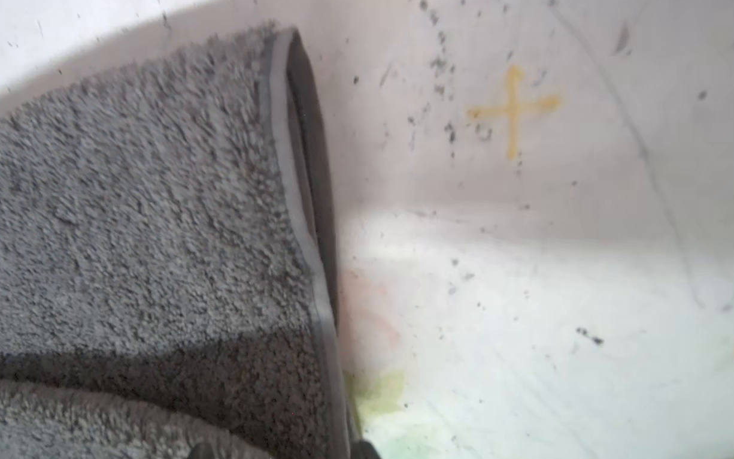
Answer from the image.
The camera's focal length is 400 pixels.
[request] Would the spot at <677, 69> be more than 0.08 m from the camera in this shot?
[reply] yes
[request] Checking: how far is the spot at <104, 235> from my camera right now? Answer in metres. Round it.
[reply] 0.13 m
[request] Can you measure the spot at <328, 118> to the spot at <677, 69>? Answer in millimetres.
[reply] 101 mm
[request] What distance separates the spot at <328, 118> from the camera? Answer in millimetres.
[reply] 151 mm
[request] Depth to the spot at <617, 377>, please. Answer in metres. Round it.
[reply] 0.15 m
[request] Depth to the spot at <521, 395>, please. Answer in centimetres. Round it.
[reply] 16 cm
